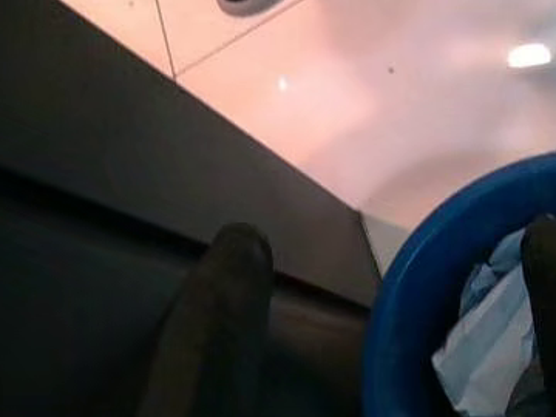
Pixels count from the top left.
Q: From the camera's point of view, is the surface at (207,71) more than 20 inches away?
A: Yep.
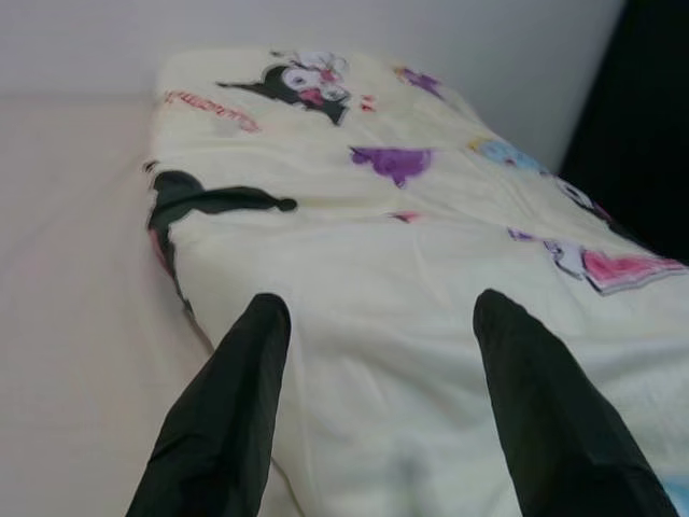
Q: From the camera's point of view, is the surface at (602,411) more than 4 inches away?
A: Nope.
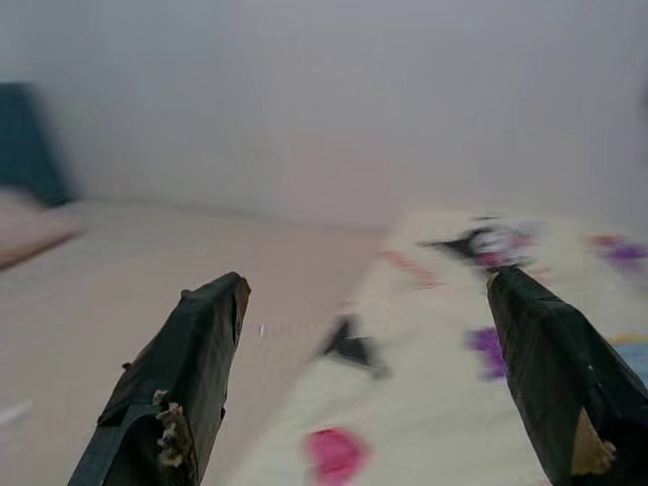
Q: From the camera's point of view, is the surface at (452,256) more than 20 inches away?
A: Yep.
